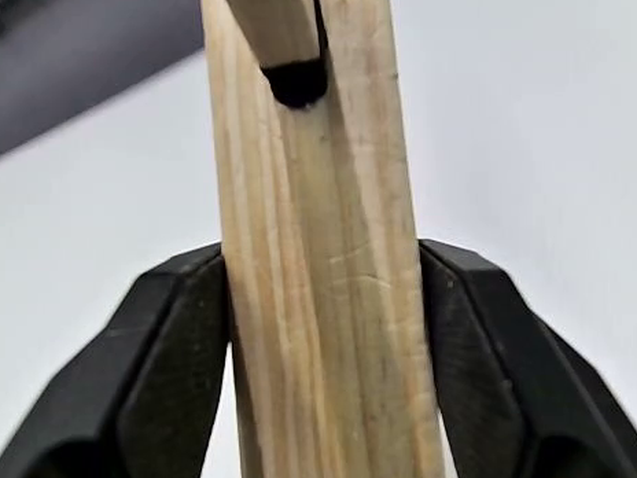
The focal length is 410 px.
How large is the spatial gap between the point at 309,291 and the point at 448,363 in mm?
30

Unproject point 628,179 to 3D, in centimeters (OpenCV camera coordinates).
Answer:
(15.0, -2.9, 19.0)

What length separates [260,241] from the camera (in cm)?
8.7

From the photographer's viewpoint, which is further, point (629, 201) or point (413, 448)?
point (629, 201)

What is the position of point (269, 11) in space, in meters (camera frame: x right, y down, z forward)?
(-0.008, -0.036, 0.068)

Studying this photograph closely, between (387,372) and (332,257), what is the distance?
0.083 feet

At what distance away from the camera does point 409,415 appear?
80 millimetres

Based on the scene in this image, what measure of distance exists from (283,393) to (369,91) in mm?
63

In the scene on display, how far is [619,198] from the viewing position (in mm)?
187

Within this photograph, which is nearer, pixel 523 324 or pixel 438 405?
pixel 523 324

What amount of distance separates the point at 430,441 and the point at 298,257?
45 mm

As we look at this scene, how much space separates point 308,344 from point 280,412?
15 millimetres

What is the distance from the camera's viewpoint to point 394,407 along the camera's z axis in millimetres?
80

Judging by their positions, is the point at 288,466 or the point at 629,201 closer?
the point at 288,466

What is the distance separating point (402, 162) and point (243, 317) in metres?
0.046

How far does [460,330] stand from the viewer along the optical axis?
0.221 ft

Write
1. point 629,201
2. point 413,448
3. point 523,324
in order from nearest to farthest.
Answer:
1. point 523,324
2. point 413,448
3. point 629,201

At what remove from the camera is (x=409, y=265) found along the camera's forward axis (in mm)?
81

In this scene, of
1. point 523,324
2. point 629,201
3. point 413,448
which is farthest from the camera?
point 629,201

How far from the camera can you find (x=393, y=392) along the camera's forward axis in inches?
3.16

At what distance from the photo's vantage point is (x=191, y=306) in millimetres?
75

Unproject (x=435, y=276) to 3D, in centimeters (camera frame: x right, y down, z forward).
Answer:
(2.3, 0.7, 8.0)

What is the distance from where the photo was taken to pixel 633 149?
19.8cm
